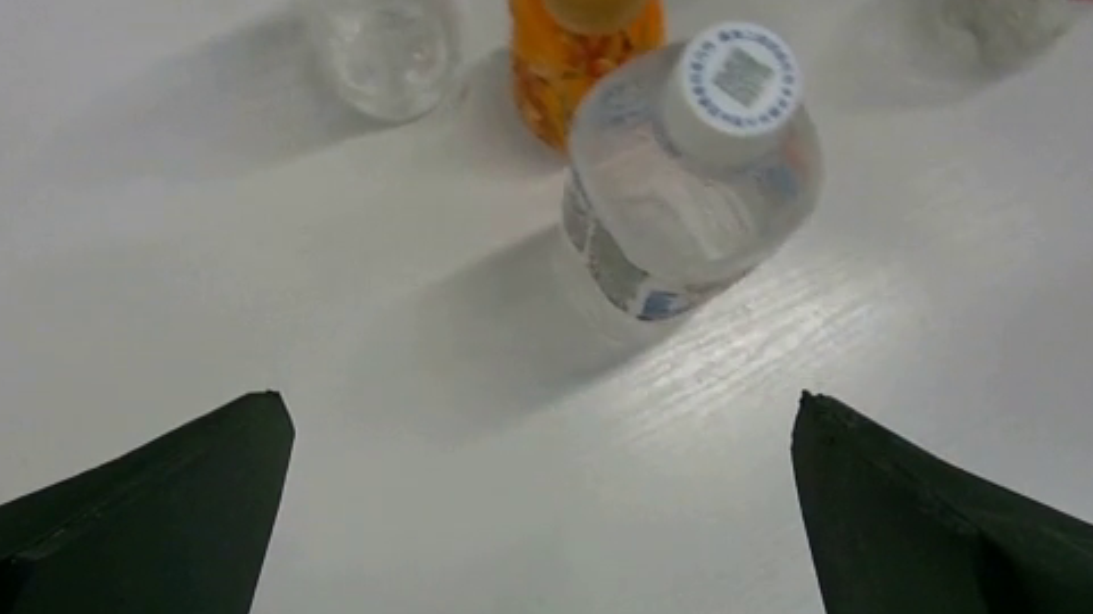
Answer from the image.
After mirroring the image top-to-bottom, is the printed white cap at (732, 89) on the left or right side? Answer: Right
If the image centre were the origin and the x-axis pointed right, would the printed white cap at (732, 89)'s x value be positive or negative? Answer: Positive
